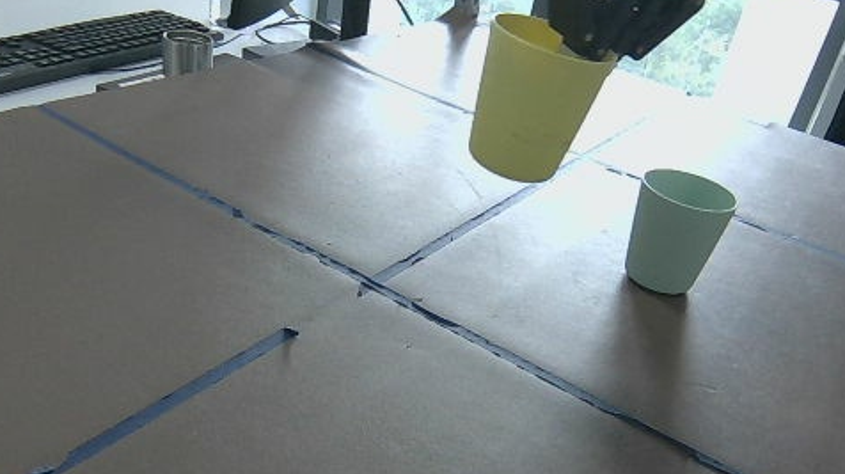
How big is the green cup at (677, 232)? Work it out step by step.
Actual size ~ 10.2 cm
Endpoints: (661, 291), (694, 175)
Apparent size = sqrt((694 - 661)**2 + (291 - 175)**2) = 121 px
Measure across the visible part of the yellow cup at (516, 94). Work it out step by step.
Actual size ~ 7.7 cm
Endpoints: (482, 76), (577, 127)
Apparent size = sqrt((577 - 482)**2 + (127 - 76)**2) = 108 px
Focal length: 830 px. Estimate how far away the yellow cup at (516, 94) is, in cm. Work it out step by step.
Distance = focal length * actual size / apparent size = 830 * 7.7 / 108 = 59.2 cm
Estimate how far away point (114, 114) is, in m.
0.790
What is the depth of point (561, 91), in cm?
56.5
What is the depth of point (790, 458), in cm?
52.0
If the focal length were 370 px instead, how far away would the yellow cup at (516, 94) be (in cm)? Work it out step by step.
Distance = focal length * actual size / apparent size = 370 * 7.7 / 108 = 26.4 cm
